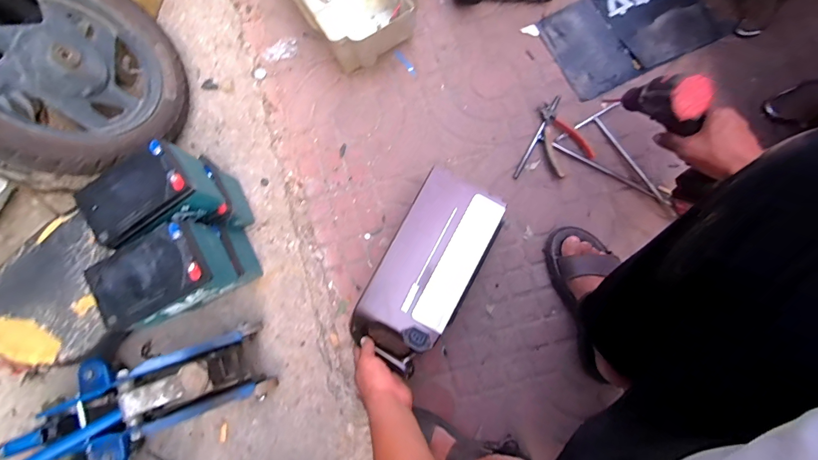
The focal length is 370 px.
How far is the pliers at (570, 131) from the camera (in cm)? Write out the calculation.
Edges: (544, 103), (561, 178)
Real size parallel to the image plane ≈ 15.2 cm
Apparent size = √((561 − 544)² + (178 − 103)²) = 77 px
Depth = focal length × real size / apparent size = 370 × 15.2 / 77 = 73.0 cm
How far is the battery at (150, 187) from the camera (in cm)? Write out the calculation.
Edges: (80, 211), (215, 170)
Real size parallel to the image plane ≈ 21.8 cm
Apparent size = √((215 − 80)² + (211 − 170)²) = 141 px
Depth = focal length × real size / apparent size = 370 × 21.8 / 141 = 57.2 cm
